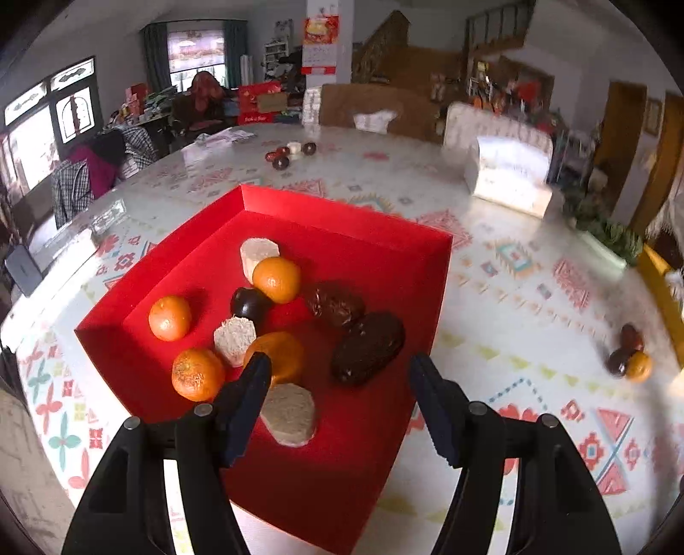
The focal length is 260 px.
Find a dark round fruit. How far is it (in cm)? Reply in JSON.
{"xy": [250, 303], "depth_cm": 16.5}
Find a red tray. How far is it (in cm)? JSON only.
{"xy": [319, 492], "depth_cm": 10.4}
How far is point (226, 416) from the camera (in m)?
0.07
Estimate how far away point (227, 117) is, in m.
2.75
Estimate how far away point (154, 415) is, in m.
0.12
